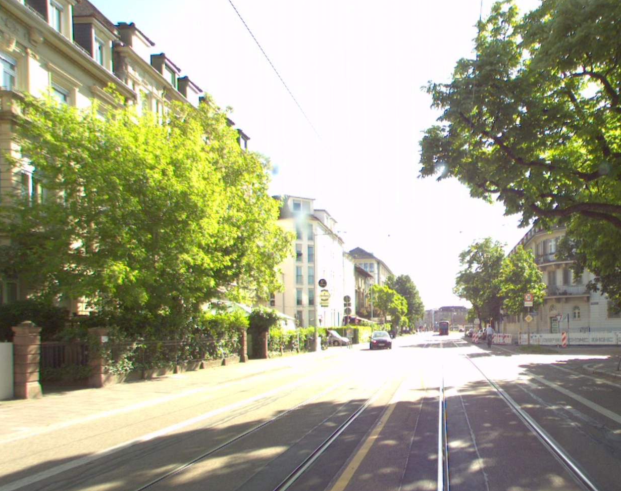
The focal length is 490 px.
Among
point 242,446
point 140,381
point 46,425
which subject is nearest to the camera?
point 242,446

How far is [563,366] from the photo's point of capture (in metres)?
17.2

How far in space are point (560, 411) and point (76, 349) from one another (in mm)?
15804

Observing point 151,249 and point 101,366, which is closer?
point 101,366

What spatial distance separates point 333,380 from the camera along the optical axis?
15272mm

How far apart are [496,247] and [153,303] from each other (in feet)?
135

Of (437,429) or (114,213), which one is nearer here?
(437,429)

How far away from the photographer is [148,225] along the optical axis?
17497 millimetres

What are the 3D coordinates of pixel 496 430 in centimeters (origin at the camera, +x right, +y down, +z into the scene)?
(272, 268, 658)

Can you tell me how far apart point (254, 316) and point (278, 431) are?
20554 millimetres

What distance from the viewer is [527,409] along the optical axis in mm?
8041

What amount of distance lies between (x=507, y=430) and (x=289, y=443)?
3.13 metres

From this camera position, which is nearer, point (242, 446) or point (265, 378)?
point (242, 446)

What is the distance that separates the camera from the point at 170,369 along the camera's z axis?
19.0 metres

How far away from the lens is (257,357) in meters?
27.6

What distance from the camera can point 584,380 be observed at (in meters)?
12.4

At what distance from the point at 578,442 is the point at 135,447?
6049 mm

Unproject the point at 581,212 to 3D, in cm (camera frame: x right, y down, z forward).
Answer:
(876, -119, 1469)

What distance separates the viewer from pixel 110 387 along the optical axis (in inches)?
593

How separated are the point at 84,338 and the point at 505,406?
1224 centimetres

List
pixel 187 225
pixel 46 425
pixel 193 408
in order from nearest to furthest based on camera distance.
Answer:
1. pixel 46 425
2. pixel 193 408
3. pixel 187 225

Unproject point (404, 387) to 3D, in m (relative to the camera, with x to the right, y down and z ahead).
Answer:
(2.49, 3.68, 12.52)

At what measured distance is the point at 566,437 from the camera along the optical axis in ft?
19.2
